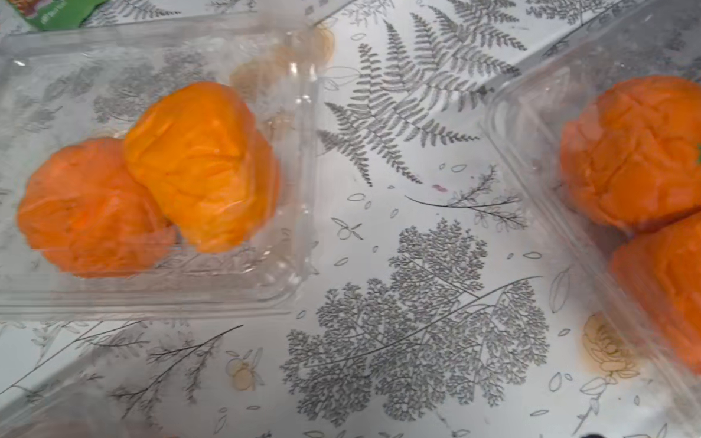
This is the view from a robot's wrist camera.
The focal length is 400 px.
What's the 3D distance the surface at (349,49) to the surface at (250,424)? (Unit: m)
Around 0.211 meters, point to point.
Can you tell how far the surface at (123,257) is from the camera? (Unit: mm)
Close to 196 millimeters.
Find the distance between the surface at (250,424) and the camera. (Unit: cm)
19.5 centimeters from the camera.
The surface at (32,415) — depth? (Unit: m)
It's roughly 0.217 meters from the lens.
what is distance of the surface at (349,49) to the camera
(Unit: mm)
I'd estimate 258 millimeters.
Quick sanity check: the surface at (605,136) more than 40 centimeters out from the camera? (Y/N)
N
